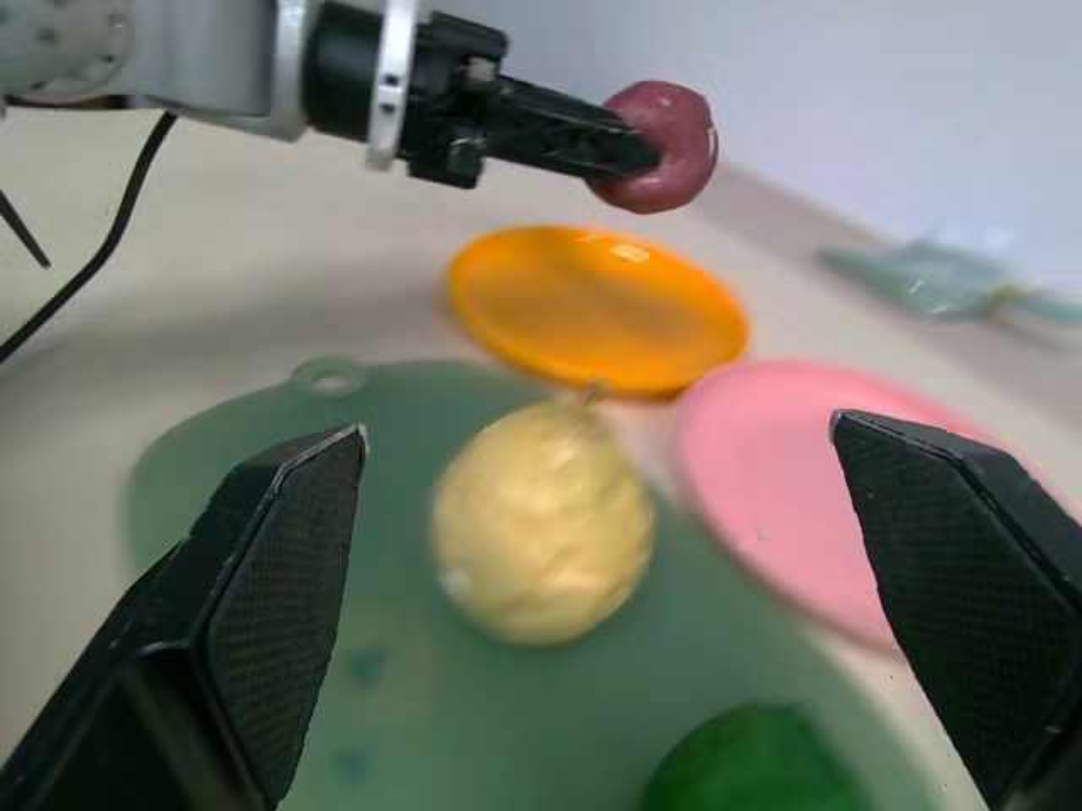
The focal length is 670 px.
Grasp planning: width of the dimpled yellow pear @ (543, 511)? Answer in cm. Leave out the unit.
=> 7.4
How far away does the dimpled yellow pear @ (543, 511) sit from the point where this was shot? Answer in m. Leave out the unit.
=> 0.203
